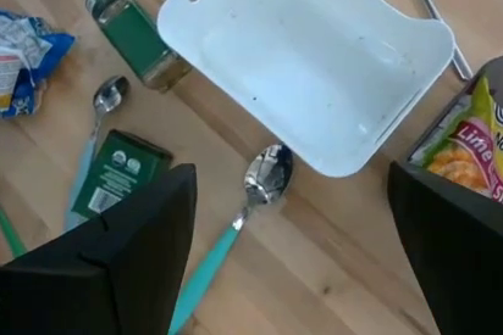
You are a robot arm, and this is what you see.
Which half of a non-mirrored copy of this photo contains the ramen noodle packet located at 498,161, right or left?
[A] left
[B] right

B

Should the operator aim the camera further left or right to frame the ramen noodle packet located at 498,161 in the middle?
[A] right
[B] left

A

